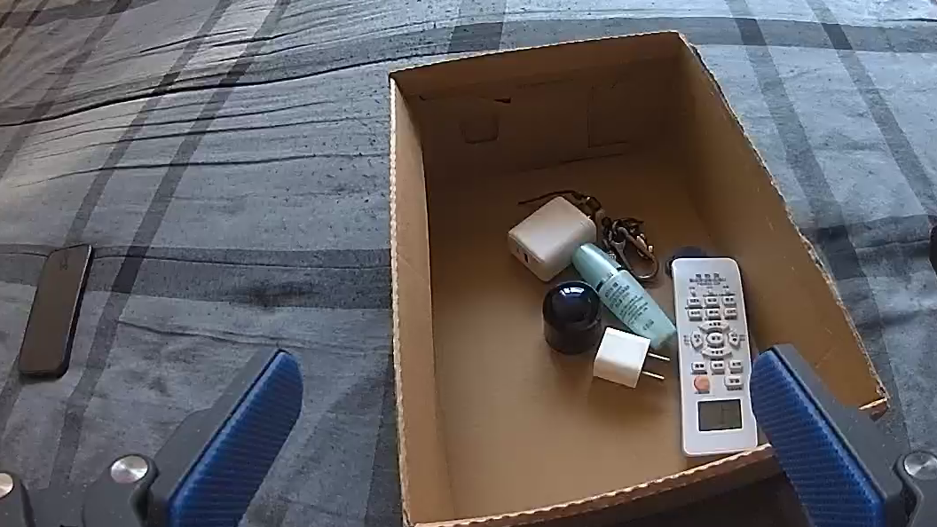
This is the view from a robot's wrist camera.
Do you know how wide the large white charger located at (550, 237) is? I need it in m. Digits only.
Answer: 0.054
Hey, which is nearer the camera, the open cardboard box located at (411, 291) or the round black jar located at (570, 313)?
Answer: open cardboard box
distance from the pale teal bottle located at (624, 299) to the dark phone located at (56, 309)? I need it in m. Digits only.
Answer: 0.517
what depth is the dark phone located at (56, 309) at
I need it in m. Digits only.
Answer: 0.377
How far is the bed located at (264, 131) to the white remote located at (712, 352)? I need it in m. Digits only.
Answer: 0.464
